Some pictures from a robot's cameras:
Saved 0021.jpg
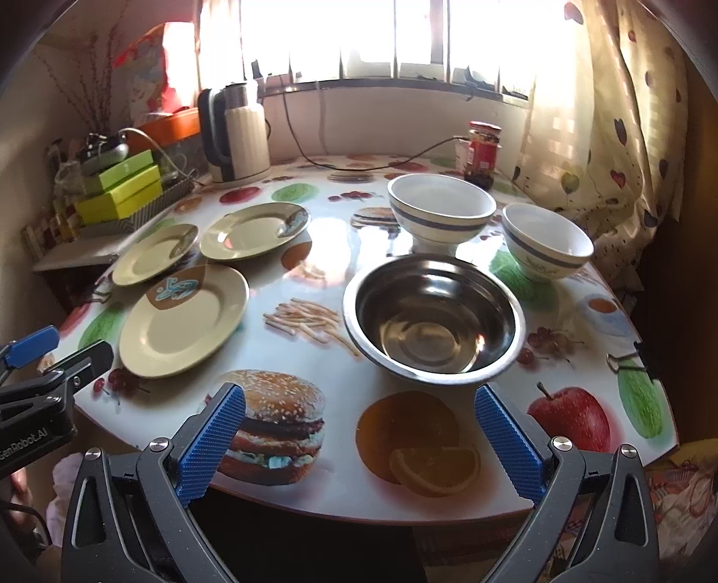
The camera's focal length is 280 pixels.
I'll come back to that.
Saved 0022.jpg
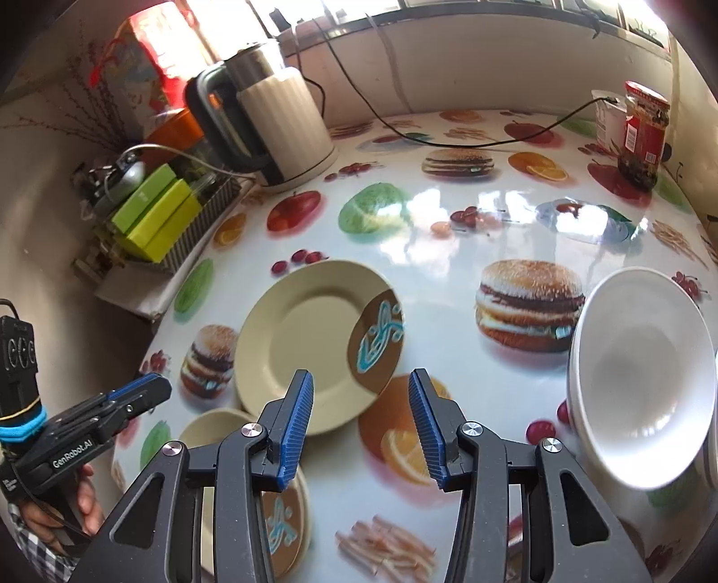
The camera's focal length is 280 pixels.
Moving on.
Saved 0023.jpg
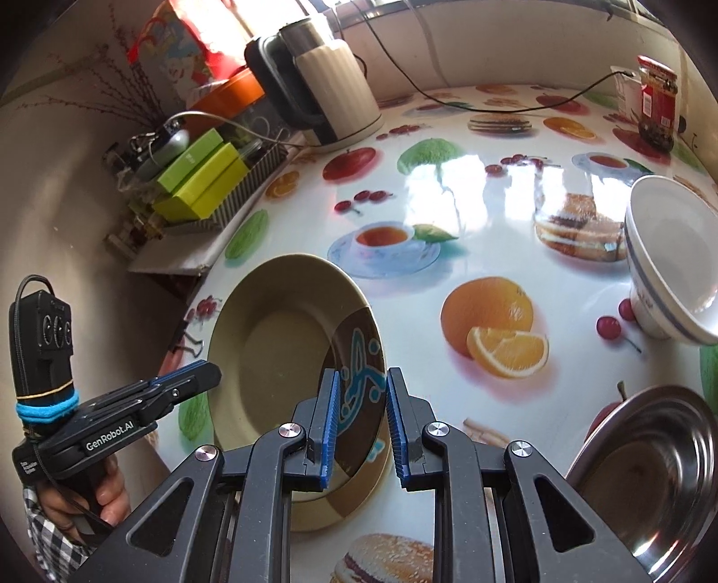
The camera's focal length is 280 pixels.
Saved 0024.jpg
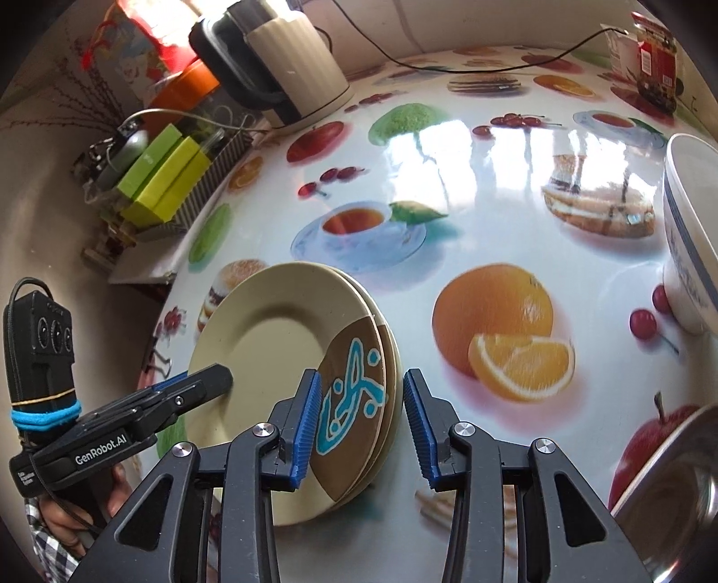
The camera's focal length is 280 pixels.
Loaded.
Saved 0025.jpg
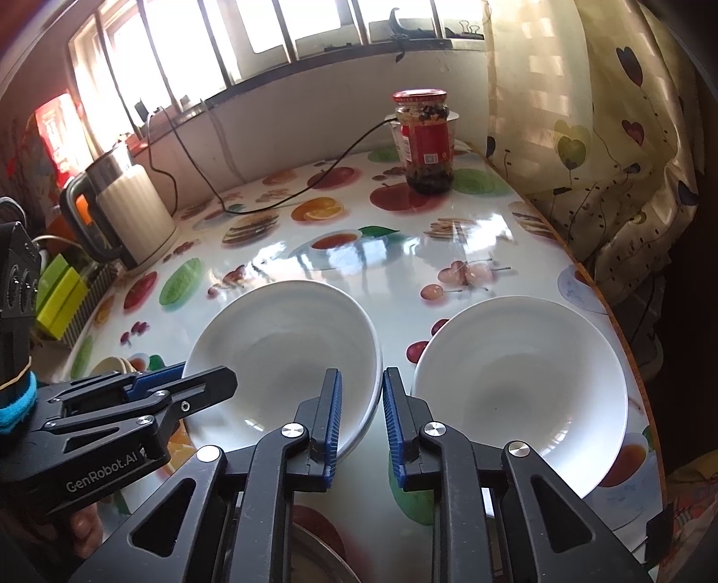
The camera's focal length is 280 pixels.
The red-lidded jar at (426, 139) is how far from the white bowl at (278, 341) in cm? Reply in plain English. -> 27.8 cm
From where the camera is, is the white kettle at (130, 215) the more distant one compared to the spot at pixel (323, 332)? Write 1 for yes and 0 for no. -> 1
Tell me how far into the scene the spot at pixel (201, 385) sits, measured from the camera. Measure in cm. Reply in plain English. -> It's roughly 12.2 cm from the lens.
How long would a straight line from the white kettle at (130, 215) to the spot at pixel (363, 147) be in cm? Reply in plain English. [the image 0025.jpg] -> It's about 46.2 cm.
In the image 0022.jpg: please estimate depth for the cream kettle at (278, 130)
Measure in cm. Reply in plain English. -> About 31.9 cm.
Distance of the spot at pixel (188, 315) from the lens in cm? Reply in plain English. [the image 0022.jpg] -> The camera is 31.4 cm from the spot at pixel (188, 315).
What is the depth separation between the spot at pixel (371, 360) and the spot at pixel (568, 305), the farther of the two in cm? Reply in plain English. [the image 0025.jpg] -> 5.5 cm behind.
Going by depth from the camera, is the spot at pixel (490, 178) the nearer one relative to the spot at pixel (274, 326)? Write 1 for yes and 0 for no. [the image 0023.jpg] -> 0
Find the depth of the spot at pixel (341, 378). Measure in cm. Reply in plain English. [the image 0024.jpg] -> Maybe 11.7 cm.
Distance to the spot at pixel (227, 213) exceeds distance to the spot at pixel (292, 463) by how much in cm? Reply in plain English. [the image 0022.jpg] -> About 40.1 cm.
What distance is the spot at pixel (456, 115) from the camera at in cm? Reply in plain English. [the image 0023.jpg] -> It's roughly 33.6 cm from the lens.
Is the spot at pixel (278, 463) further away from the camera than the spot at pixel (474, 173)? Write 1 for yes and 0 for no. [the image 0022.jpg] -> 0
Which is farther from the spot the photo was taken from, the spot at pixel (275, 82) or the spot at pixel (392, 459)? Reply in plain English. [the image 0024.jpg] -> The spot at pixel (275, 82) lies farther out.
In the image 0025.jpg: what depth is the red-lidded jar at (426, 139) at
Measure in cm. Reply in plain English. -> Around 27.7 cm.
